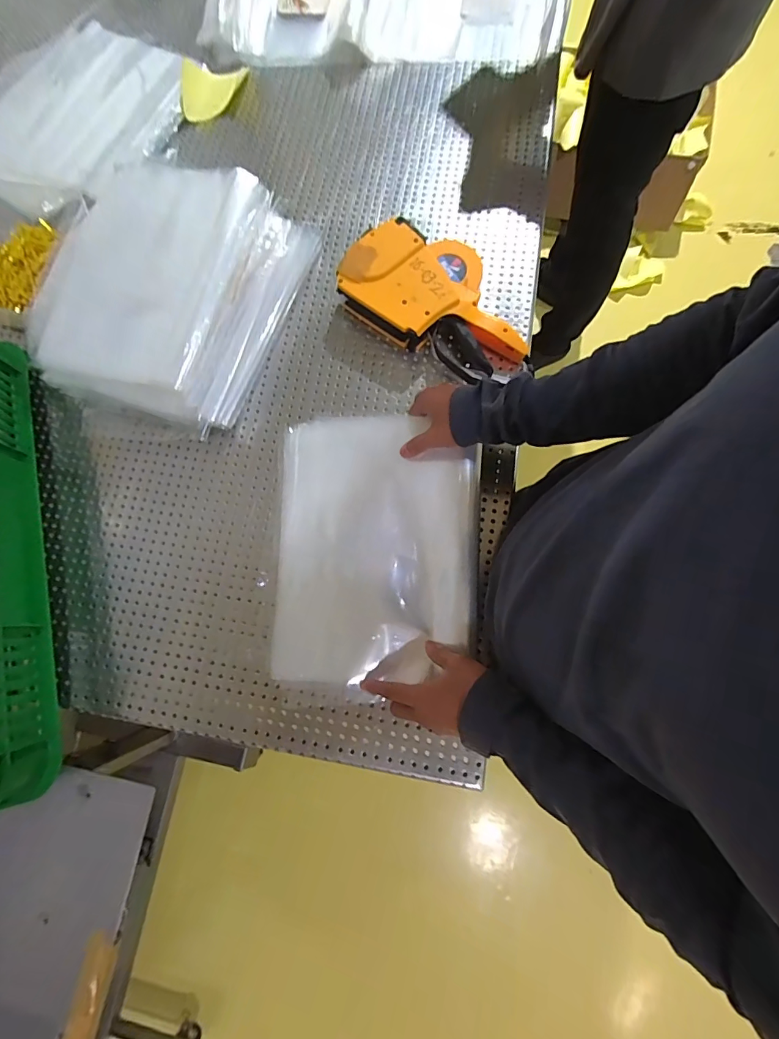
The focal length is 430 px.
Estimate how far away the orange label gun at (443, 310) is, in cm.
57.5
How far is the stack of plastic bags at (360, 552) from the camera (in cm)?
50.8
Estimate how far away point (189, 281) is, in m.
0.52
